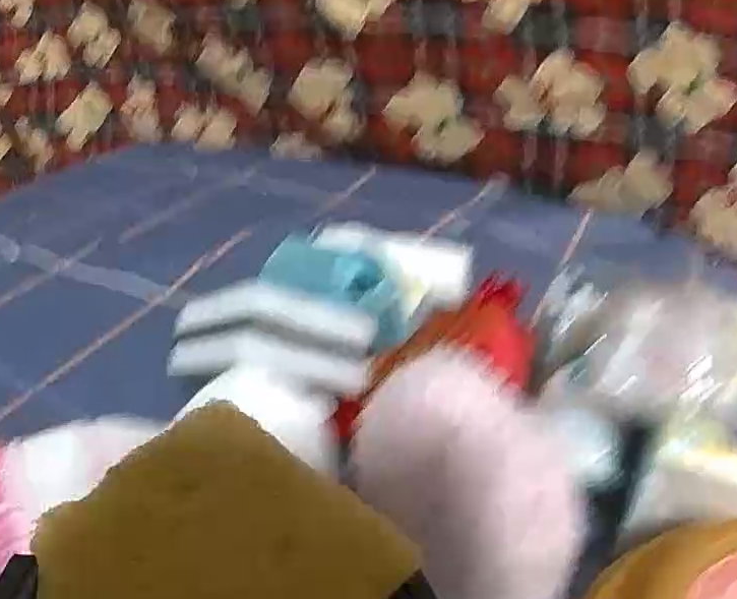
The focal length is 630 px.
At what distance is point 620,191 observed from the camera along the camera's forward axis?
455mm

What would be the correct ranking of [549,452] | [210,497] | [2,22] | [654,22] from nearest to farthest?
1. [210,497]
2. [549,452]
3. [654,22]
4. [2,22]

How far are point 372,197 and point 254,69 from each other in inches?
7.02

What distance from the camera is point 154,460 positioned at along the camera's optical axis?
0.11m

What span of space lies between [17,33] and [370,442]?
2.436 ft

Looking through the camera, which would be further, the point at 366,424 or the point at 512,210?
the point at 512,210

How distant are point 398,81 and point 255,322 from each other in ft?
1.07

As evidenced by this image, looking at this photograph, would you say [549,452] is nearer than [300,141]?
Yes

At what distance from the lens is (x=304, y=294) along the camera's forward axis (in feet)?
0.78

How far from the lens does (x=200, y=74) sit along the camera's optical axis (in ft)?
1.87

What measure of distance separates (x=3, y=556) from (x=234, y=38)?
495 millimetres

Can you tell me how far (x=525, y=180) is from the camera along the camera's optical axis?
1.594 feet

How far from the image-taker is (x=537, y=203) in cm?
47.3

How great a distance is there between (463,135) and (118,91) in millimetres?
392

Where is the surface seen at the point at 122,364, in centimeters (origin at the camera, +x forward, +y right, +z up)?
(26.9, -11.2, -2.9)

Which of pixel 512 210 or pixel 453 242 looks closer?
pixel 453 242

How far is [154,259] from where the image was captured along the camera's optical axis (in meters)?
0.36

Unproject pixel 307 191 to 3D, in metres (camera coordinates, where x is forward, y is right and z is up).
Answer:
(0.478, -0.045, 0.083)

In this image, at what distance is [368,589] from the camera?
96mm

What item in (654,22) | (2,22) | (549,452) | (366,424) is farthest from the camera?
(2,22)

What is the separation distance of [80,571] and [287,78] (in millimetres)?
498

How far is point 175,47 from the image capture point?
0.56 metres

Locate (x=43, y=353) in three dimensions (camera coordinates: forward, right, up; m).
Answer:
(0.274, -0.157, -0.023)
